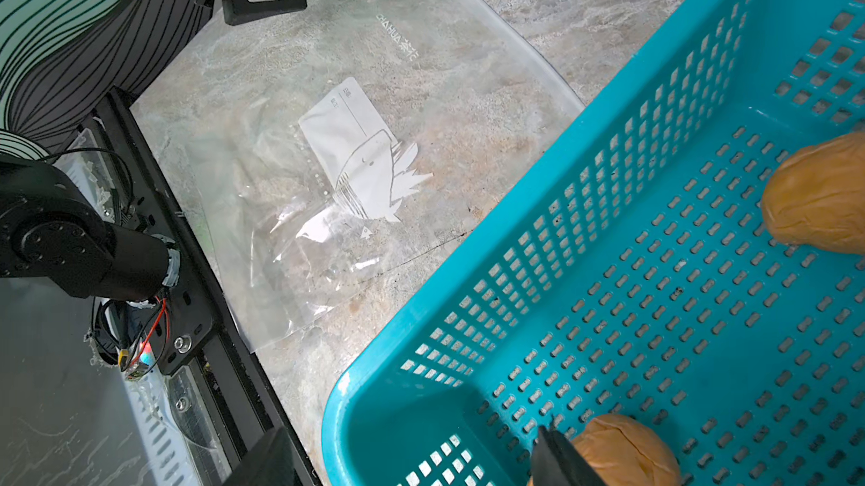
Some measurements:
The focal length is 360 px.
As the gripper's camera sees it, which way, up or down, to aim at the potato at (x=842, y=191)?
up

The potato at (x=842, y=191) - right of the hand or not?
yes

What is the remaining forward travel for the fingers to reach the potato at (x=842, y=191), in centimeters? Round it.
11

